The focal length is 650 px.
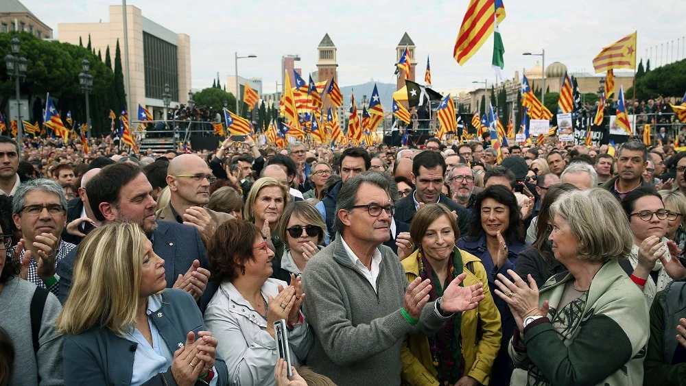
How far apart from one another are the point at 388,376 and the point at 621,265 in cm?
171

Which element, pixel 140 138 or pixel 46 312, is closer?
pixel 46 312

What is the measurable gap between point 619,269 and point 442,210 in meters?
1.52

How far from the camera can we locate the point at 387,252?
411 centimetres

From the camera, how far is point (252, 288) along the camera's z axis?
3.89 m

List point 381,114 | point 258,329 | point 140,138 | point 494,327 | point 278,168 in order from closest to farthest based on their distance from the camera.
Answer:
point 258,329, point 494,327, point 278,168, point 381,114, point 140,138

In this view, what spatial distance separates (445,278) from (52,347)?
2.49m

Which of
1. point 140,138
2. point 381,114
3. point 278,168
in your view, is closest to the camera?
point 278,168

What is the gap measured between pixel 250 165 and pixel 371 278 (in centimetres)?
734

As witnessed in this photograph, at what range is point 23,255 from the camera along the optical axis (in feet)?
12.9

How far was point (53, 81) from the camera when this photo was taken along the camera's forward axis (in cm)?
5175

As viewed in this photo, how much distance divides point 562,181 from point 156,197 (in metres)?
4.28

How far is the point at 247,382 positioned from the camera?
3.51 m

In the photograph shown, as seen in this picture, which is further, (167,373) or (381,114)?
(381,114)

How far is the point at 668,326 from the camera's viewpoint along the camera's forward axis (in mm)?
3432

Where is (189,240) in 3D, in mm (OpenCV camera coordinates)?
(-1010, 316, 4258)

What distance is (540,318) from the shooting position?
10.7 ft

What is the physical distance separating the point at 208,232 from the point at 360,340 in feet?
5.54

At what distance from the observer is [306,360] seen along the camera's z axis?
382 cm

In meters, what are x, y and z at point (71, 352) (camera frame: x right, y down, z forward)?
(-1.26, 0.74, 3.01)

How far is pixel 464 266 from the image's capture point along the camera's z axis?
175 inches

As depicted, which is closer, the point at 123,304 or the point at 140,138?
the point at 123,304

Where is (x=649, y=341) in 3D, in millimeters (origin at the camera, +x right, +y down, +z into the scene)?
(1644, 799, 3469)
